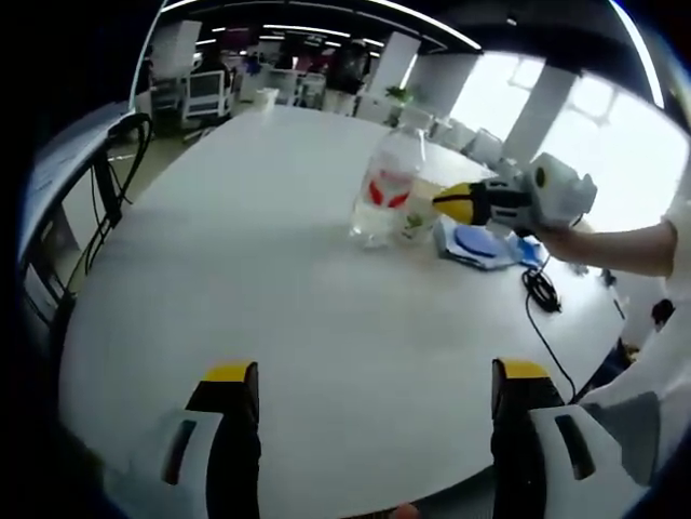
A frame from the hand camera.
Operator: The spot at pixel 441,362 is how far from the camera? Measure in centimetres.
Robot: I'd say 21.2 centimetres.
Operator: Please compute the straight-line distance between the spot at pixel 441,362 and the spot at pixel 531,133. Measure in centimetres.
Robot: That's roughly 326.9 centimetres.
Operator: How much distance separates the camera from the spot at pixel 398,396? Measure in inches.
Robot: About 6.9 inches from the camera.
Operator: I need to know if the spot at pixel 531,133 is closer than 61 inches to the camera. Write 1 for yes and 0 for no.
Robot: 0
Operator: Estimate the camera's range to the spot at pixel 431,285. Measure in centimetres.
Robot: 28.4 centimetres.
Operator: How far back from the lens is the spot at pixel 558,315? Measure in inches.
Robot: The camera is 14.1 inches from the spot at pixel 558,315.
